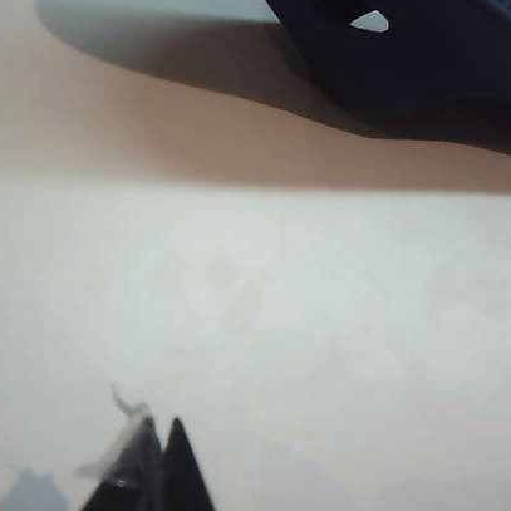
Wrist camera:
* **the overturned slipper at x=443, y=21 L/R of the jaws:** right
* **Gripper-view vertical move to the overturned slipper at x=443, y=21:** up
* **the overturned slipper at x=443, y=21 forward offset from the jaw tips along the tool axis (mm):** 164
